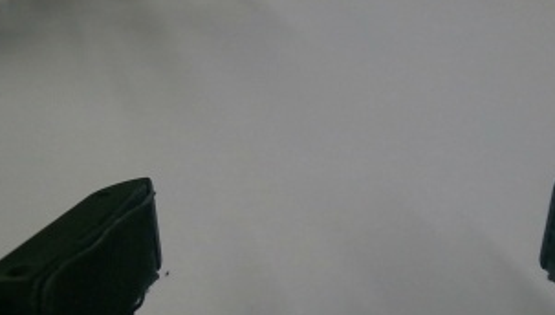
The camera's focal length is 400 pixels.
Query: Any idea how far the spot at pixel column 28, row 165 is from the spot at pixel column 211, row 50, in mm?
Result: 135 mm
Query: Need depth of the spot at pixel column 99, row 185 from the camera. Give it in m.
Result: 0.195 m
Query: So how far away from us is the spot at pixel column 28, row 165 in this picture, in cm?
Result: 21.2 cm
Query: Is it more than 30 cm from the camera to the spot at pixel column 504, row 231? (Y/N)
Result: N
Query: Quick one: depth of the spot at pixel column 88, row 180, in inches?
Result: 7.8 in
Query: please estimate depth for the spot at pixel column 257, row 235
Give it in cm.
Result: 16.5 cm
